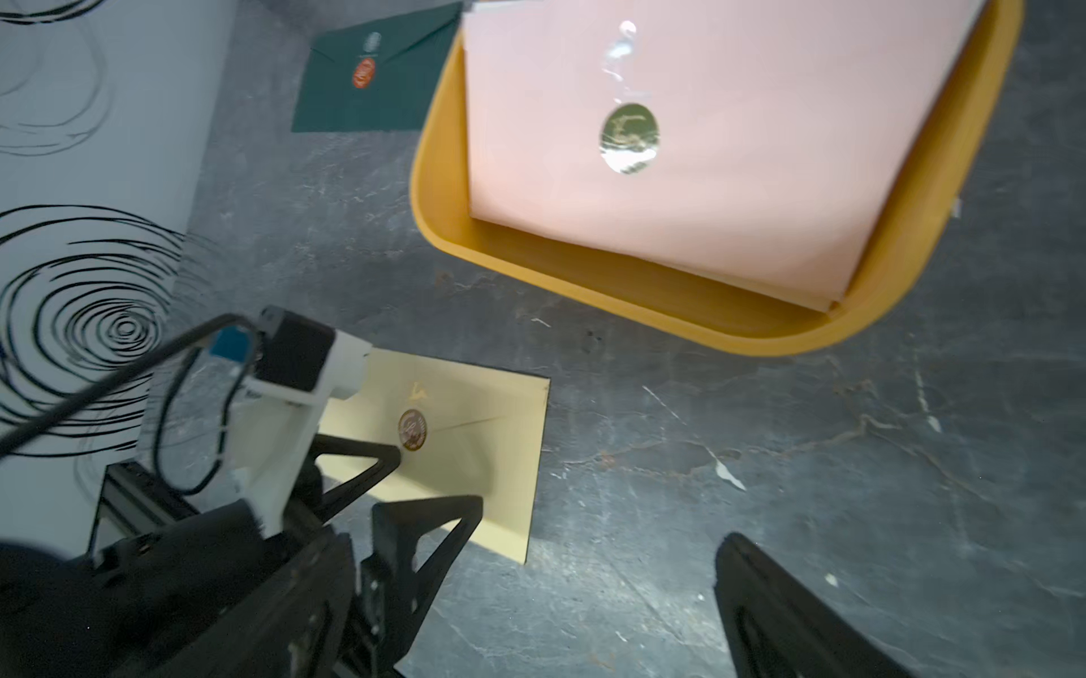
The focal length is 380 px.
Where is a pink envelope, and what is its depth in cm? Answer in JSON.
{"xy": [789, 92], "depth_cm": 15.2}
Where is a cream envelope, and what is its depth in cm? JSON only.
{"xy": [481, 408], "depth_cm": 26.9}
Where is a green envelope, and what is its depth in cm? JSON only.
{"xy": [375, 64], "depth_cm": 37.9}
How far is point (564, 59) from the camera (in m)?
0.199
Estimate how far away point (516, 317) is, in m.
0.266
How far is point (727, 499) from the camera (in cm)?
19.4
